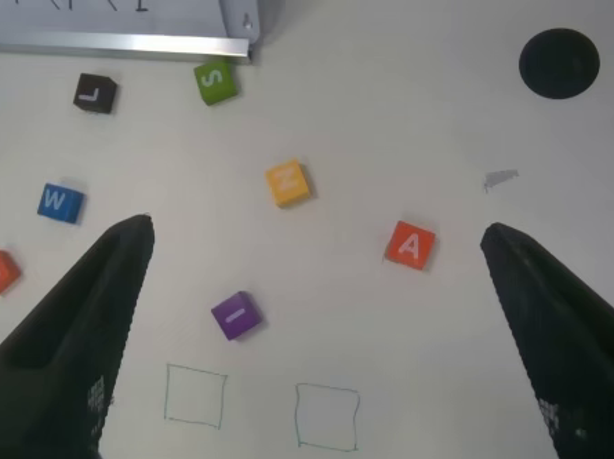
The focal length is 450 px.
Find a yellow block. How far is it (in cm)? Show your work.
Pixel: (287, 181)
Edges: (281, 166), (295, 202)
Span in the image = √((295 − 281)² + (202 − 166)²) = 39 px
Real span ≈ 3.2 cm
Depth = focal length × real span ÷ span in the image = 450 × 3.2 ÷ 39 = 36.9 cm
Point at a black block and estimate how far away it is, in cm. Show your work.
Pixel: (97, 87)
Edges: (77, 89), (113, 97)
Span in the image = √((113 − 77)² + (97 − 89)²) = 37 px
Real span ≈ 3.2 cm
Depth = focal length × real span ÷ span in the image = 450 × 3.2 ÷ 37 = 38.9 cm
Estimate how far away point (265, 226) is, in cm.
37.9
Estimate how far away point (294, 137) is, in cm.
38.2
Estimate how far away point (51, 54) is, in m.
0.425
